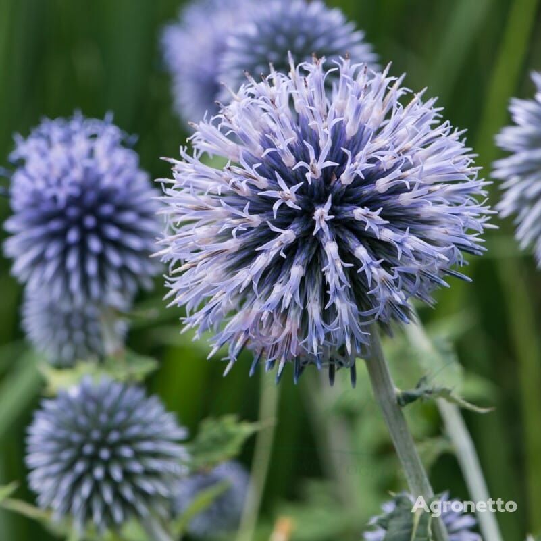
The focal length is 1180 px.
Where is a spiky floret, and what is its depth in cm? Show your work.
Position in the image: (317, 216)
Edge pixels: (171, 302), (455, 130)
Size in the image = √((455 − 171)² + (302 − 130)²) = 332 px
True size ≈ 4.8 cm
Depth = focal length × true size ÷ size in the image = 1180 × 4.8 ÷ 332 = 17.1 cm
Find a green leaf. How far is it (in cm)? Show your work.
Position in the image: (96, 370)
Edge pixels: (45, 378), (157, 362)
Size in the image = √((157 − 45)² + (378 − 362)²) = 113 px
True size ≈ 2.2 cm
Depth = focal length × true size ÷ size in the image = 1180 × 2.2 ÷ 113 = 23.0 cm
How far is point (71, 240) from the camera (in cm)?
22.9
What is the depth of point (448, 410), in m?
0.206
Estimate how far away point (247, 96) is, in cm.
17.3
